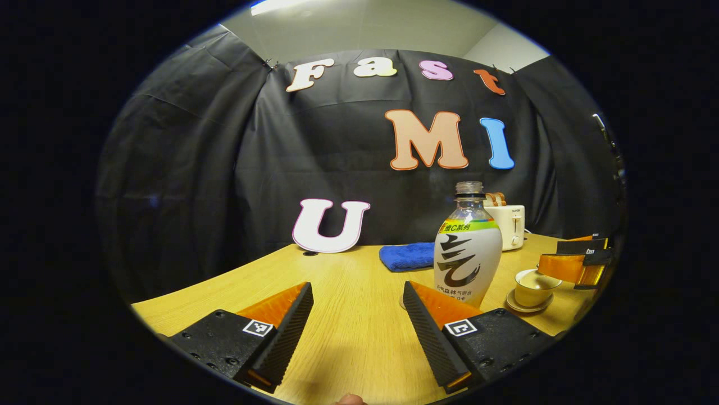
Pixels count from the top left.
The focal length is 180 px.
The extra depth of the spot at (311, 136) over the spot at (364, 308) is 18.9 inches.
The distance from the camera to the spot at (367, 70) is 27.3 inches.
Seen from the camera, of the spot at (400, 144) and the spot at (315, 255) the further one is the spot at (400, 144).
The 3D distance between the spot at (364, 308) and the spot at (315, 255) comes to 13.6 inches.
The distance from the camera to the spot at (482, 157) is 26.1 inches.
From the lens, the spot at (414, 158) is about 26.7 inches away.
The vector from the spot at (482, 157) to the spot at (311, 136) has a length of 30.9 inches.
